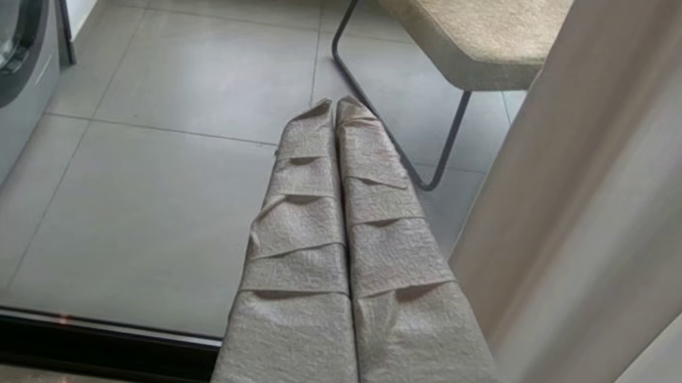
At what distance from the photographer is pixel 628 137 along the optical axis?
0.548 metres

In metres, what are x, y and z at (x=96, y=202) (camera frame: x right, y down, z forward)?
(-0.529, 0.027, 1.327)

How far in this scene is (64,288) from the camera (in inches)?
46.98

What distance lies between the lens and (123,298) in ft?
3.929

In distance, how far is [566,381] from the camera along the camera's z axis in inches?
27.66

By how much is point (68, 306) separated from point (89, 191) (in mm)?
279

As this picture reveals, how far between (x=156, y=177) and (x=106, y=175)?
0.111 m

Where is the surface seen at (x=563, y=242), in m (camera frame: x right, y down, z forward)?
(0.214, 0.050, 0.640)

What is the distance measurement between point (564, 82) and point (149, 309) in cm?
93.1

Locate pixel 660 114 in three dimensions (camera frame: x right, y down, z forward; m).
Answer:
(0.253, -0.062, 0.527)

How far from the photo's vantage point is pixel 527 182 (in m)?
0.579

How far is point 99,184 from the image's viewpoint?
1.358 m

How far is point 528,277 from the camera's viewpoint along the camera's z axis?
0.685m

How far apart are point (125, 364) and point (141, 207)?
1.228ft

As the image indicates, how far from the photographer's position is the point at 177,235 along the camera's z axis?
130.9cm

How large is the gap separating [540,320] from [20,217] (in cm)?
105.5

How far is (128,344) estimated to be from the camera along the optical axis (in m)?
1.068

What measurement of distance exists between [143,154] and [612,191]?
1.102 metres
